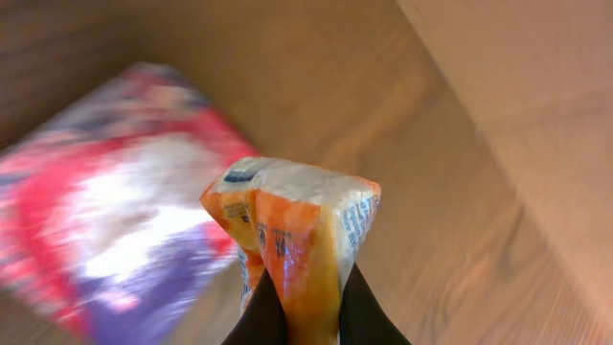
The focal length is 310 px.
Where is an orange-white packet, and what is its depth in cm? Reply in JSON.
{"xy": [299, 225], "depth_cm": 6.6}
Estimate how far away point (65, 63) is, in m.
0.205
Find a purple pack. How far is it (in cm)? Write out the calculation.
Pixel: (114, 211)
Edges: (35, 131), (207, 281)
Size in pixels = √((207 - 35)² + (281 - 131)²) = 228 px
Physical size ≈ 11.7 cm
Depth = focal length × physical size / size in pixels = 310 × 11.7 / 228 = 15.9 cm
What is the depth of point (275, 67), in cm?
26.8
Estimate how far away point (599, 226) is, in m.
0.353
